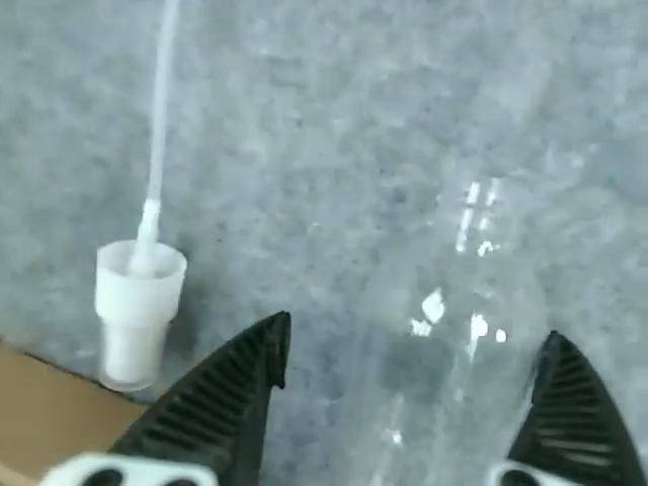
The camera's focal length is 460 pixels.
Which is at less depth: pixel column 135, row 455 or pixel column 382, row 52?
Pixel column 135, row 455.
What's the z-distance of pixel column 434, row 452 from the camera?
14.5 cm.
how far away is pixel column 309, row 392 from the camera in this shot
14.7 cm.
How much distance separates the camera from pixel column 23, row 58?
12.9 cm.
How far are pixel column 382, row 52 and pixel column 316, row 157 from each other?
3.0 cm.
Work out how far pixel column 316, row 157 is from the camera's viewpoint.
12.1 cm.
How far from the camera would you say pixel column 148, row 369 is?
14.1 cm.
